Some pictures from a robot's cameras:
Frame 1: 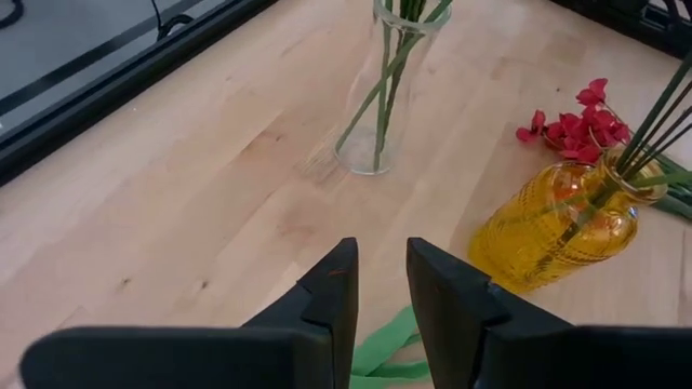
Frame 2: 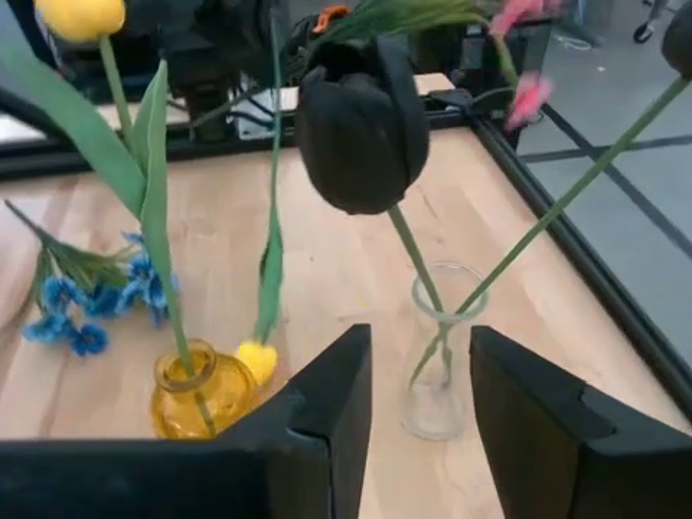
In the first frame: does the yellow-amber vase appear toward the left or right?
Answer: right
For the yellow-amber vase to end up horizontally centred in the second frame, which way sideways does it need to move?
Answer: right
